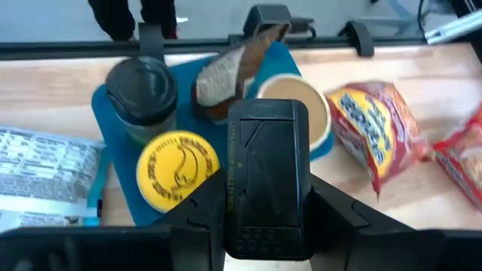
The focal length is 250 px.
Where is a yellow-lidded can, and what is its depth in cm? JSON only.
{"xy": [178, 169], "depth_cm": 14.2}
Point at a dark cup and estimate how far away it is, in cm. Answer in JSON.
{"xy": [141, 90], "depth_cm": 15.3}
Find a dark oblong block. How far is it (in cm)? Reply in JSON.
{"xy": [266, 173], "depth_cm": 8.3}
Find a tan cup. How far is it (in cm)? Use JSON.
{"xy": [318, 119], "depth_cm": 17.6}
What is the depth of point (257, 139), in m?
0.09
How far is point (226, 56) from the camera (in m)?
0.18
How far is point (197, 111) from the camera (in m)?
0.24
